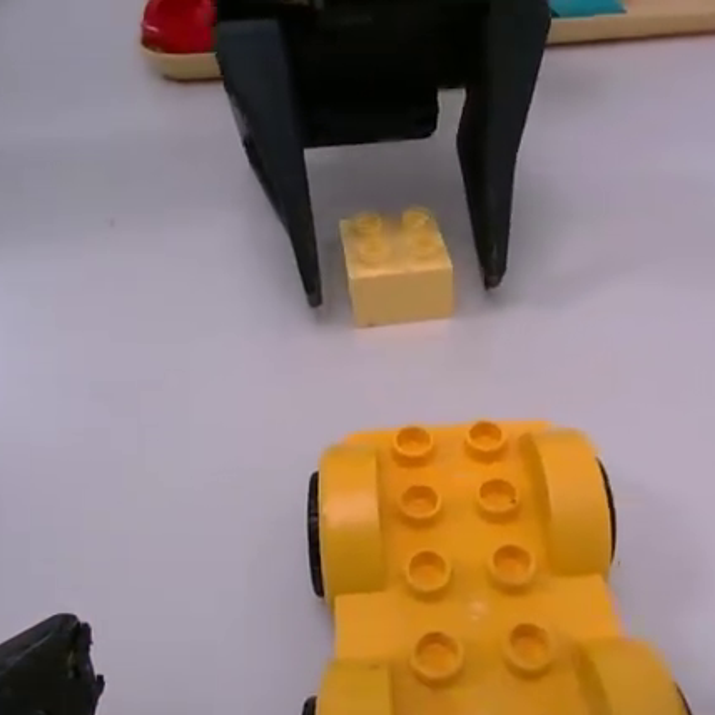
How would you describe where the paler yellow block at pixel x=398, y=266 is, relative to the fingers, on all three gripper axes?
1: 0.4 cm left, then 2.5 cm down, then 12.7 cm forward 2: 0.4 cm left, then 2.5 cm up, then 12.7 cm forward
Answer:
2: 0.4 cm left, then 2.5 cm up, then 12.7 cm forward
